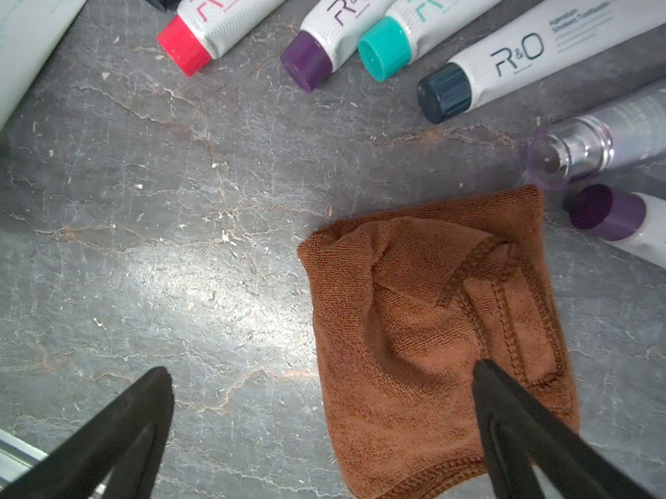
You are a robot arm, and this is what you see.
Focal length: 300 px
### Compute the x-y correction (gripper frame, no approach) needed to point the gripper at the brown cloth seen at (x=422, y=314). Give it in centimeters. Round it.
6 cm to the right, 3 cm down

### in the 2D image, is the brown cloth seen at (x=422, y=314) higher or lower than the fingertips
higher

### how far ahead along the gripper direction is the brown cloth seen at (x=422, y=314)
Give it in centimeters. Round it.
around 7 cm

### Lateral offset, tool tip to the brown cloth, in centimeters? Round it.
6 cm to the right

